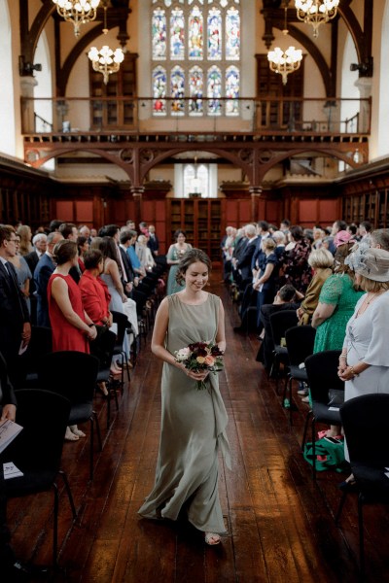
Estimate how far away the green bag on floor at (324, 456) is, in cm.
480.1
